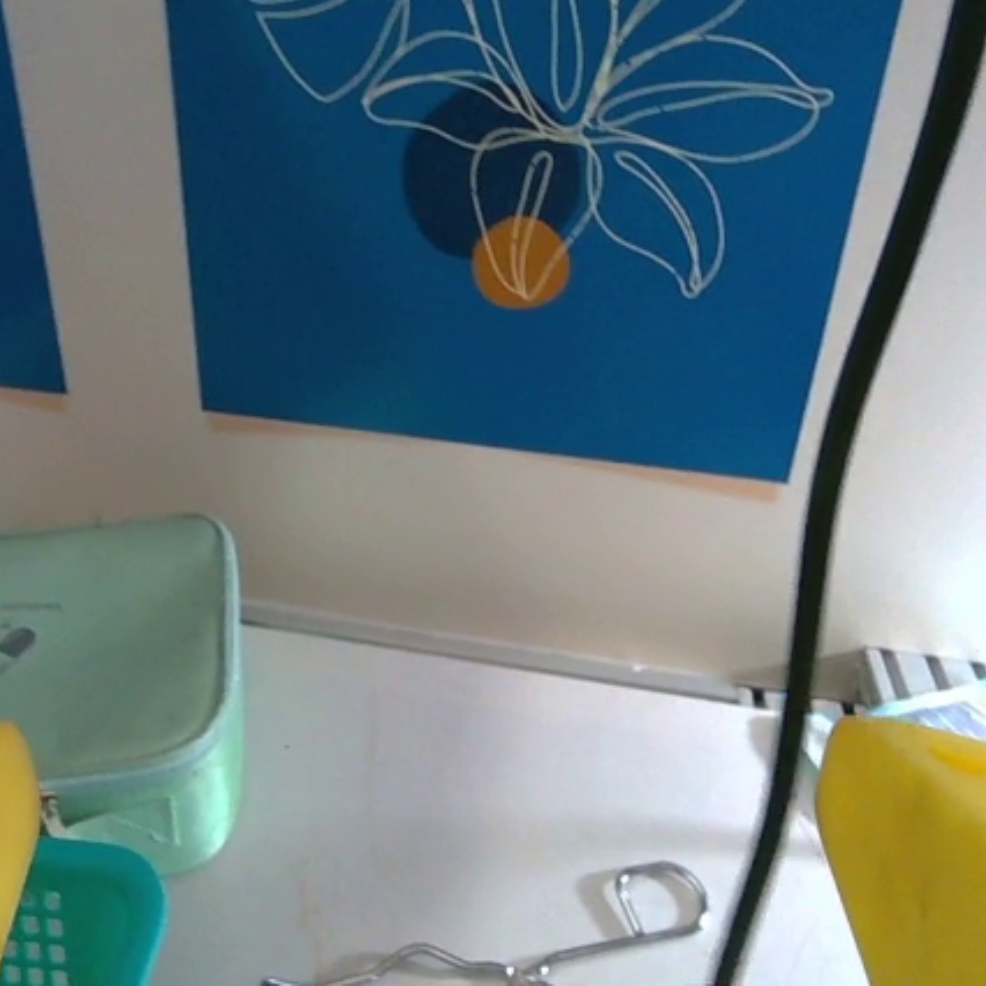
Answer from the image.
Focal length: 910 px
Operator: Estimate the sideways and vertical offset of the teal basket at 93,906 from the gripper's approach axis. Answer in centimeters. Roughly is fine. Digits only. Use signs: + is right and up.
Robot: (-13, -26)
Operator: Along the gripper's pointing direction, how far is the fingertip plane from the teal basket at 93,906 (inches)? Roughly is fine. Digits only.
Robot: 7
